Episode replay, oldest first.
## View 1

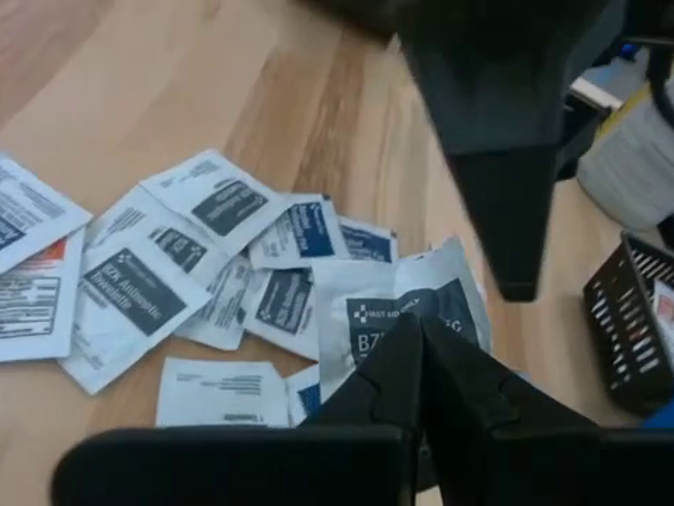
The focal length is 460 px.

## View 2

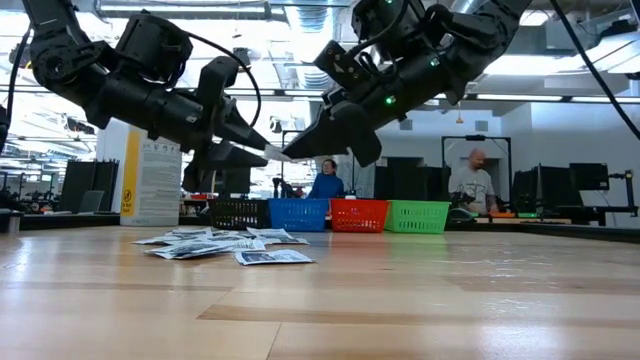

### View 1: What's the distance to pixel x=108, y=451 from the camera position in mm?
About 37mm

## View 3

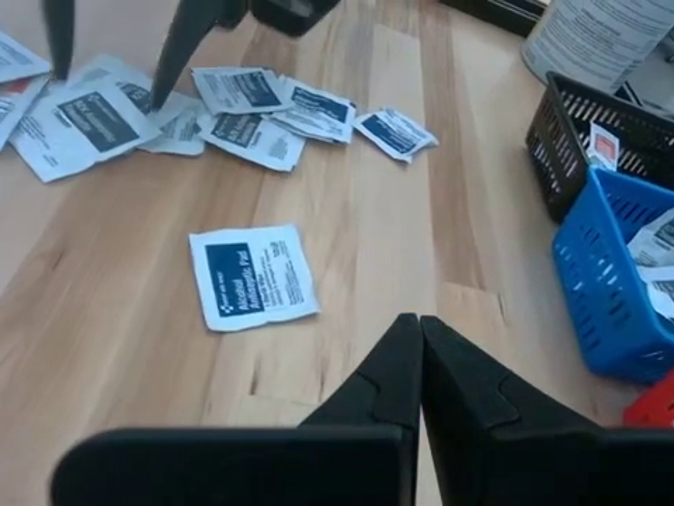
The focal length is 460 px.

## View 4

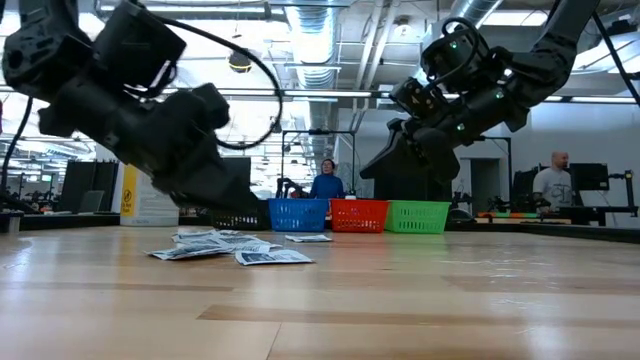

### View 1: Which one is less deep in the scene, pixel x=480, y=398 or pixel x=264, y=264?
Pixel x=480, y=398

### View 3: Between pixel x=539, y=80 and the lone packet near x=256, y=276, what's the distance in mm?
About 380mm

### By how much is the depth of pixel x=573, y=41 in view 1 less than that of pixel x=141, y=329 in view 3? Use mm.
76mm

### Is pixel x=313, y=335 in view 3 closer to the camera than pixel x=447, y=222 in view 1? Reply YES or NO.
YES

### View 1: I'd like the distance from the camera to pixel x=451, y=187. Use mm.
About 329mm

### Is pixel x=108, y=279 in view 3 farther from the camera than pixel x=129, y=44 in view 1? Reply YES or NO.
NO

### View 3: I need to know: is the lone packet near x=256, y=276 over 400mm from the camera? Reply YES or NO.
NO

